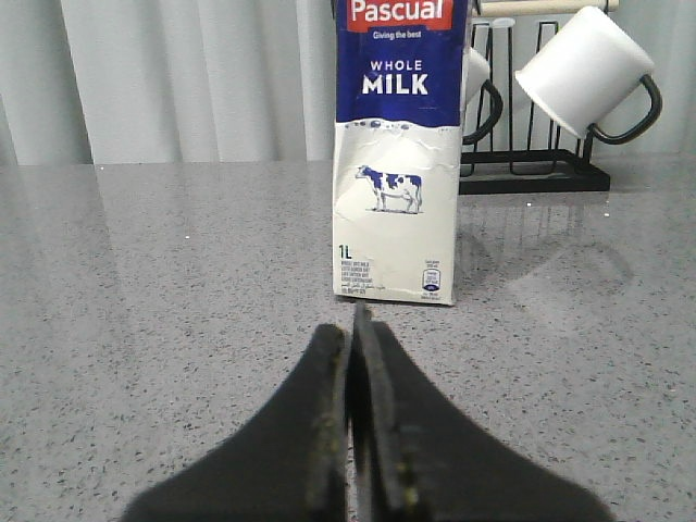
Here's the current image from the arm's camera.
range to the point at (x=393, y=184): 30.4 cm
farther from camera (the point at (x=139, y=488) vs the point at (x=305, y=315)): The point at (x=305, y=315)
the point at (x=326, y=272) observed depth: 38.5 cm
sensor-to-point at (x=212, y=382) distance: 26.9 cm
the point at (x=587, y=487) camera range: 20.3 cm
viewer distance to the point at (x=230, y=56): 66.6 cm
